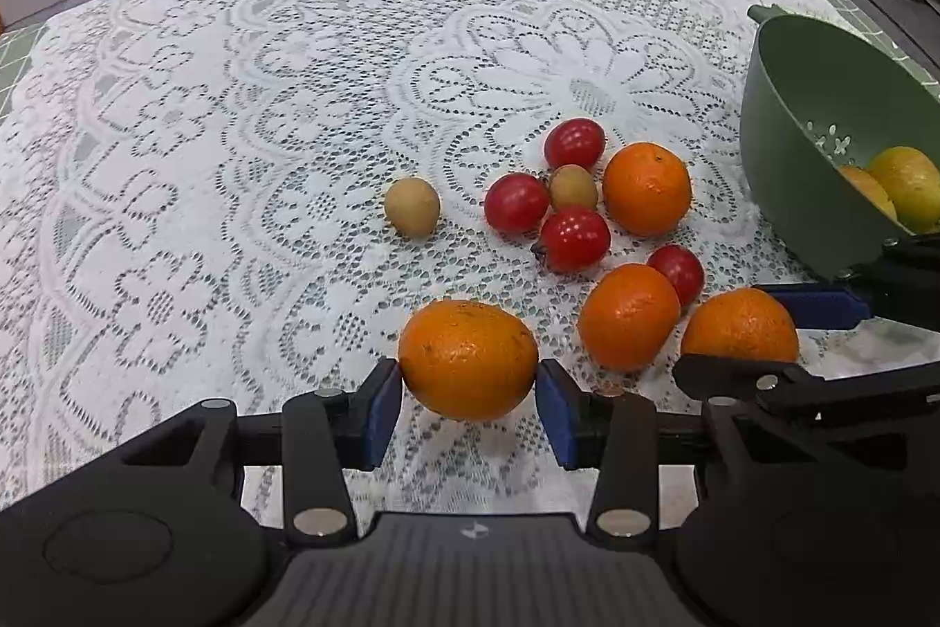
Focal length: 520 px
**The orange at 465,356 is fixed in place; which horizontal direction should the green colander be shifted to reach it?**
left

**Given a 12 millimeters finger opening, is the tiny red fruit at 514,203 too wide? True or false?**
true

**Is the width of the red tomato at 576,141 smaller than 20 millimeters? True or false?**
false

